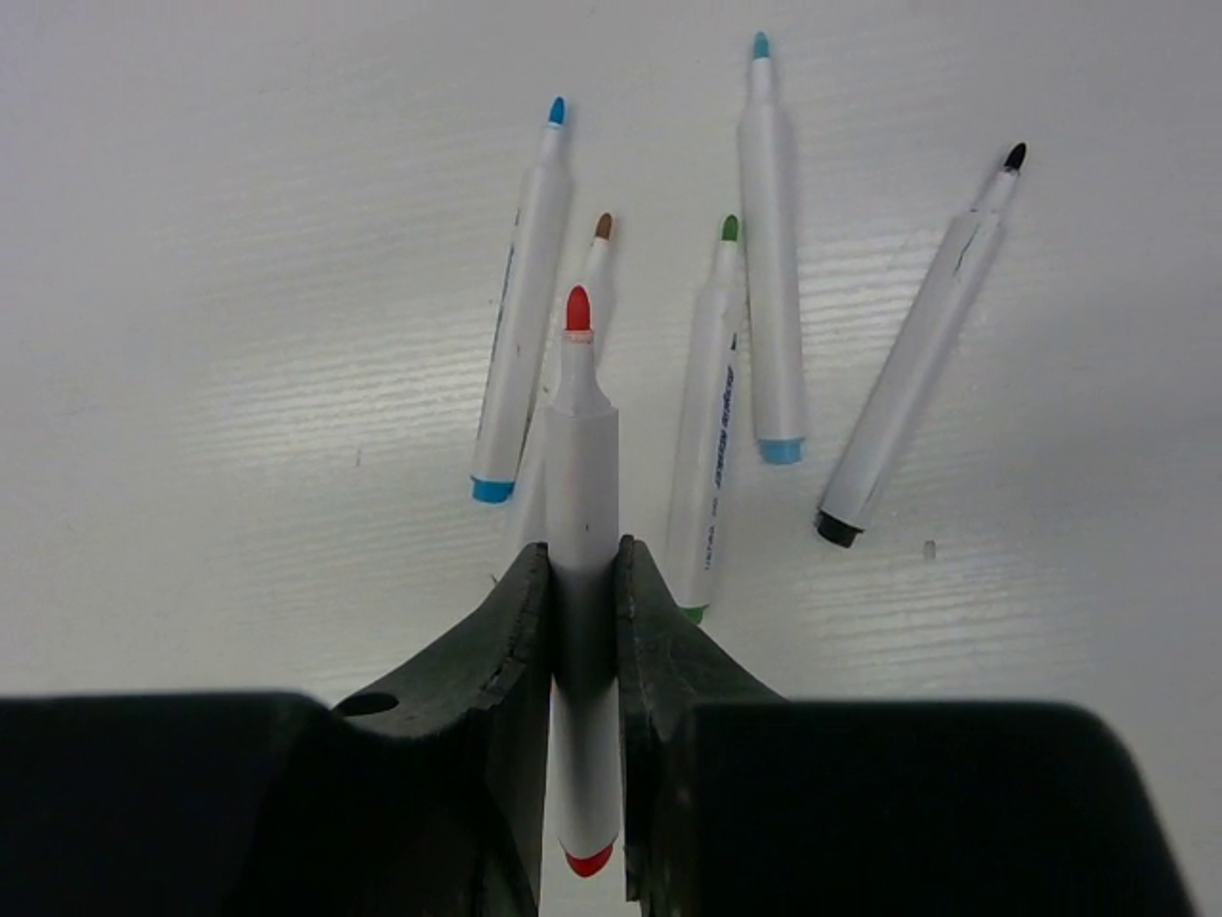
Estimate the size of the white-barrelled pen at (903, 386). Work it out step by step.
Actual size ≈ 11.3 cm
Endpoints: (831, 542), (1016, 145)
Size in the image = √((1016 - 831)² + (542 - 145)²) = 438 px
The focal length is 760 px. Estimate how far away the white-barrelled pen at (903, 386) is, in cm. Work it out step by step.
Distance from the camera = focal length × actual size / size in the image = 760 × 11.3 / 438 = 19.6 cm
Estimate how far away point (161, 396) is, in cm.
22.9
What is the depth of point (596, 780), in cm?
13.6
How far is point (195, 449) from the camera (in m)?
0.230
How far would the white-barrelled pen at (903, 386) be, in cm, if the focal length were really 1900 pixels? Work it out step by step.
Distance from the camera = focal length × actual size / size in the image = 1900 × 11.3 / 438 = 49.0 cm
